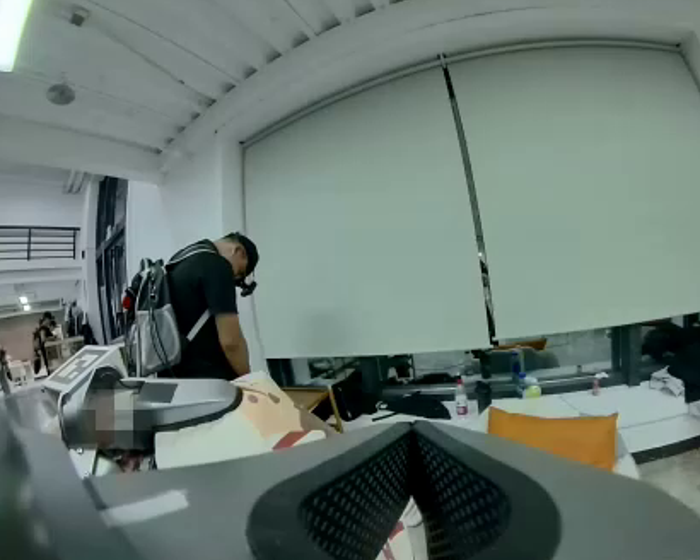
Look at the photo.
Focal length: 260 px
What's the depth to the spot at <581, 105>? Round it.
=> About 0.90 metres
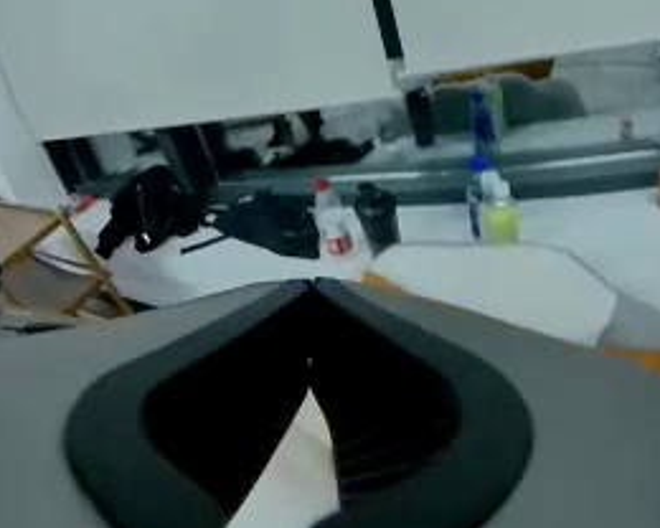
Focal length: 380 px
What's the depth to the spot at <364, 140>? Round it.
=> About 1.36 metres
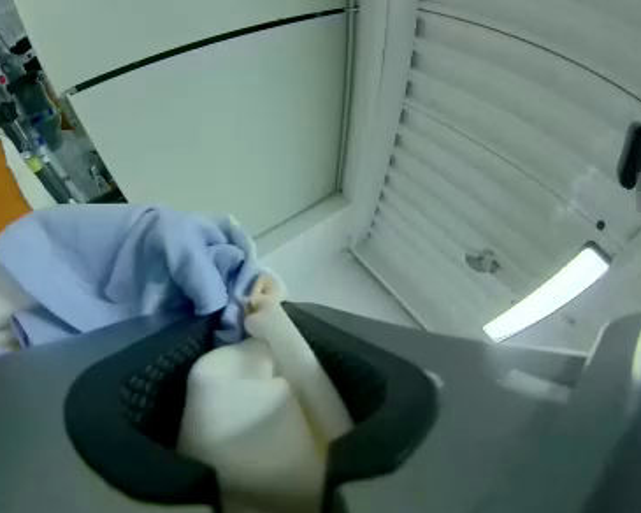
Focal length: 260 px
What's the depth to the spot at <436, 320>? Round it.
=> About 3.00 metres
